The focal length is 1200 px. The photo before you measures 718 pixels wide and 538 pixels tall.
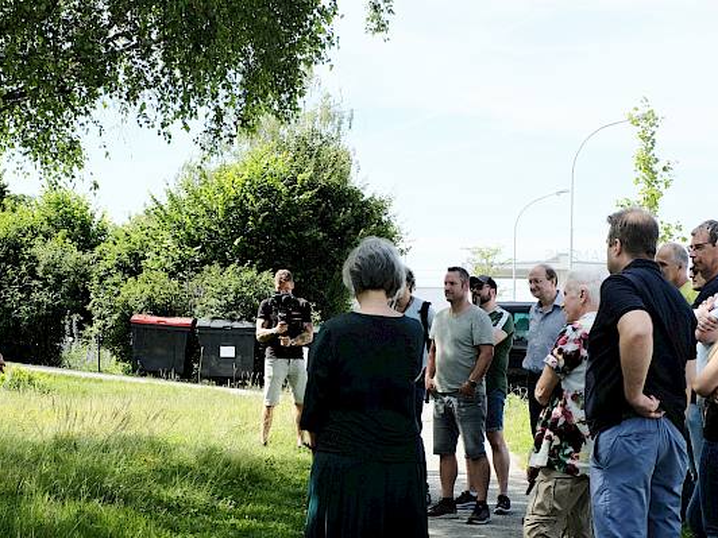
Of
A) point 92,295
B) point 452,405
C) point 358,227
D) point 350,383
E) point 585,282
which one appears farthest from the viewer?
point 358,227

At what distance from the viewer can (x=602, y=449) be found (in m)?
5.47

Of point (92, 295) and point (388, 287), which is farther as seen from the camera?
point (92, 295)

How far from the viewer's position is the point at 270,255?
33.2 meters

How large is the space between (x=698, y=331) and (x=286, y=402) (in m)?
10.8

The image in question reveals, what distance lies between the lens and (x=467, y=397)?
29.9 feet

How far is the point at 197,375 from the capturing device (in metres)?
26.2

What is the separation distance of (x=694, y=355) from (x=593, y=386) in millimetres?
684

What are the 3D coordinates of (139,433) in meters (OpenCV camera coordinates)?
(-2.15, 1.61, 11.69)

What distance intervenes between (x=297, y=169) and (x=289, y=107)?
22721 millimetres

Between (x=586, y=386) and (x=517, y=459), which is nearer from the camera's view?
(x=586, y=386)

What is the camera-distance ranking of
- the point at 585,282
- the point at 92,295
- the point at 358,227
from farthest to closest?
the point at 358,227 → the point at 92,295 → the point at 585,282

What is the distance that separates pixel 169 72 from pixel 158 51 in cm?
28

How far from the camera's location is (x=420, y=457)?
513 cm

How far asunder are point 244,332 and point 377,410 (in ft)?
66.3

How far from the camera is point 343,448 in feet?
16.3

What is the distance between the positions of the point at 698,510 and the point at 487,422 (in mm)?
3226

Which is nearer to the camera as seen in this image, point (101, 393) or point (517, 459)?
point (517, 459)

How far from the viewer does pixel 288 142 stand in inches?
1611

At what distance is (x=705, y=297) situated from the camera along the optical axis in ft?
24.5

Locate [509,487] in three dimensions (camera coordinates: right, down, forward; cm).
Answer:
(135, 197, 1093)

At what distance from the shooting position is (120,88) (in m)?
12.5

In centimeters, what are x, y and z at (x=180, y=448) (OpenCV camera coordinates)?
(-167, 168, 1116)
